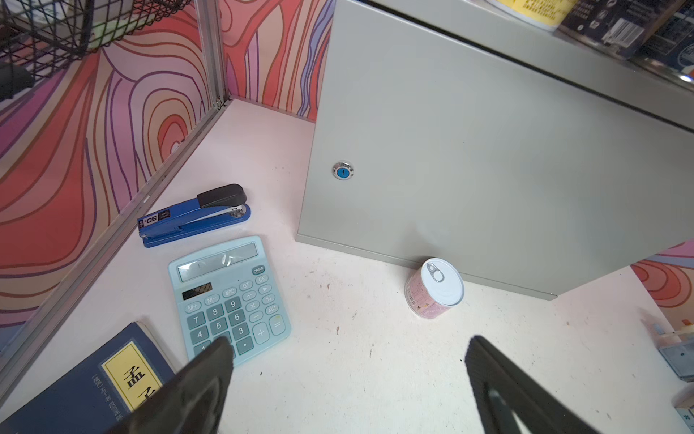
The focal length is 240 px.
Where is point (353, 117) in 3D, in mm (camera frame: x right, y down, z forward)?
(4, -91, 248)

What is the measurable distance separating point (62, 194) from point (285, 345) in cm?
35.0

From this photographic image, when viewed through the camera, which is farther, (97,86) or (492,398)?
(97,86)

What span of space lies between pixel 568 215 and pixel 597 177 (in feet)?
0.210

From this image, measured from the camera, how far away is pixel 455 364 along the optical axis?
1.235 ft

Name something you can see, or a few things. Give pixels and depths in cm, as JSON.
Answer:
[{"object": "tabletop", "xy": [330, 285], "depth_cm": 39.5}, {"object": "calculator", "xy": [229, 296], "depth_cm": 32.4}]

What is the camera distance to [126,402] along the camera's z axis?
25.0 centimetres

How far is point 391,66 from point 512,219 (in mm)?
262

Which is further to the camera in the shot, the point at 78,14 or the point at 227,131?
the point at 227,131

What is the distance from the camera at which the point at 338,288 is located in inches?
15.58

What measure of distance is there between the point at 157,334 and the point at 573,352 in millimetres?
673

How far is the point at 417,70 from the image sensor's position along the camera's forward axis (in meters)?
0.211

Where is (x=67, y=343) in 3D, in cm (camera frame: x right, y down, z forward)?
(-31.9, 13.7, 27.4)

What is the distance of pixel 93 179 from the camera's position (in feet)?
1.175

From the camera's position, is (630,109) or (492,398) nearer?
(492,398)

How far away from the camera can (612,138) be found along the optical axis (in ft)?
0.788

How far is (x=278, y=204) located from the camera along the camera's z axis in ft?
1.508

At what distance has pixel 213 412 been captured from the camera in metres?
0.087
